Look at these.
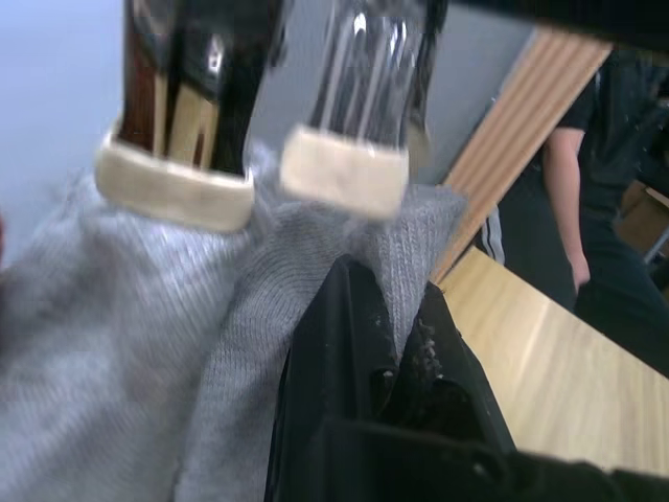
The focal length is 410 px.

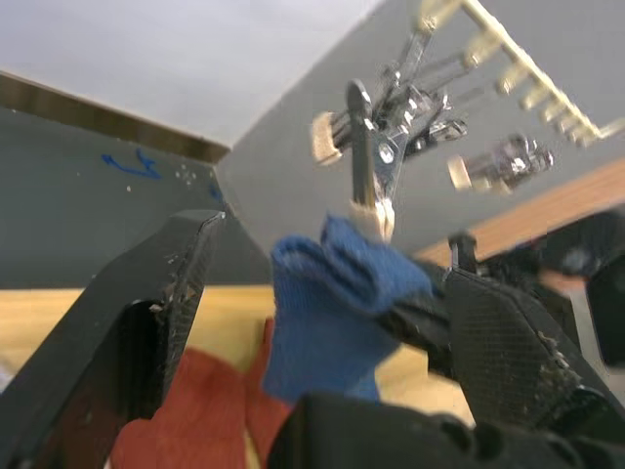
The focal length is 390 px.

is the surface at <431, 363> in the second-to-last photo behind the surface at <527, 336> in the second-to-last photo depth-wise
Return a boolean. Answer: false
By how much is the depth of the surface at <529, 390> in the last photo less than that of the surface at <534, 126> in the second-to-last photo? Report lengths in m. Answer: 0.219 metres
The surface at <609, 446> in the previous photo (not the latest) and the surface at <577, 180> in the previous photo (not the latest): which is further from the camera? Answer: the surface at <577, 180> in the previous photo (not the latest)
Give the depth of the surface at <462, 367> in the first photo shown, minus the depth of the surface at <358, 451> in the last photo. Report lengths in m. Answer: 0.022 metres
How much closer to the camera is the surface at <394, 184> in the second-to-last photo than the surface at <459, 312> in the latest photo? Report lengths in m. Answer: 0.032 metres
